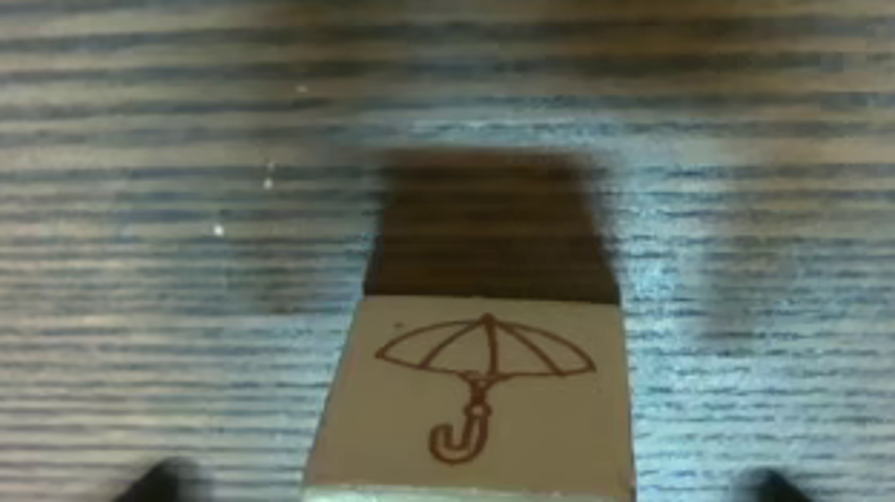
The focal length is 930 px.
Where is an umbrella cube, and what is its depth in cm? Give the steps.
Pixel: (471, 463)
Edge pixels: (305, 490), (632, 495)
Span in pixels = √((632 - 305)² + (495 - 490)²) = 327 px
Real span ≈ 2.9 cm
Depth = focal length × real span / span in pixels = 930 × 2.9 / 327 = 8.2 cm
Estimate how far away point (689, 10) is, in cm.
9.0
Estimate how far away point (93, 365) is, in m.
0.118
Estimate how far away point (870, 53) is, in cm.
9.1
